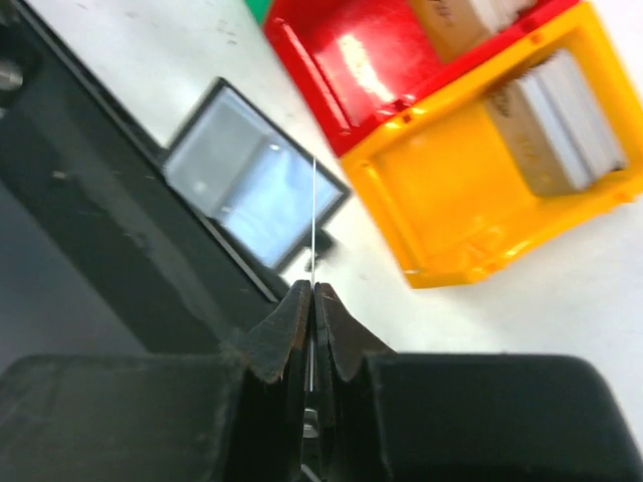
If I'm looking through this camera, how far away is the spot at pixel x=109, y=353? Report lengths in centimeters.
approx. 41.1 centimeters
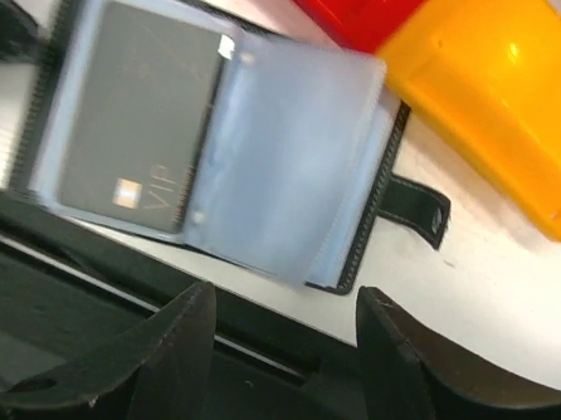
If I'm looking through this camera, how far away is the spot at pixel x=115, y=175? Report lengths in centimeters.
approx. 20.9 centimeters
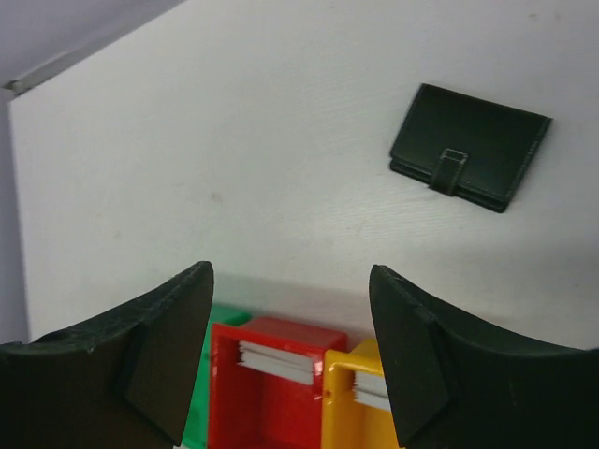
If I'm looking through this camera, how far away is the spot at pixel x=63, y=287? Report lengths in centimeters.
approx. 61.5 centimeters
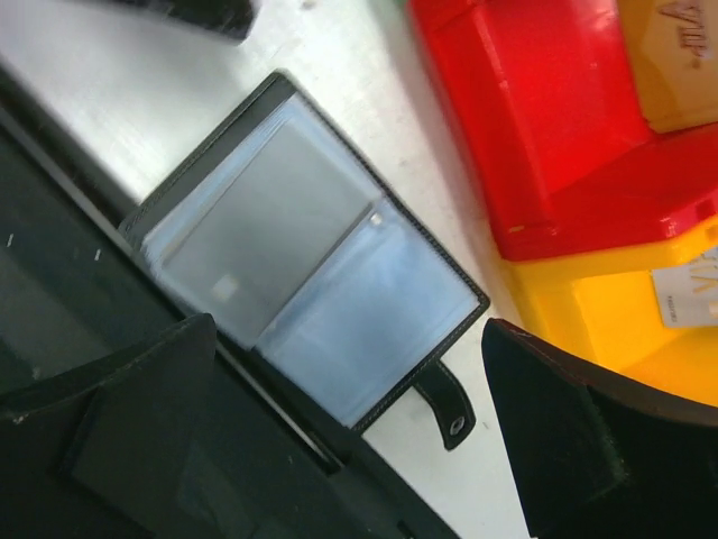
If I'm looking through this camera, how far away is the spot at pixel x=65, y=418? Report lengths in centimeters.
approx. 7.1 centimeters
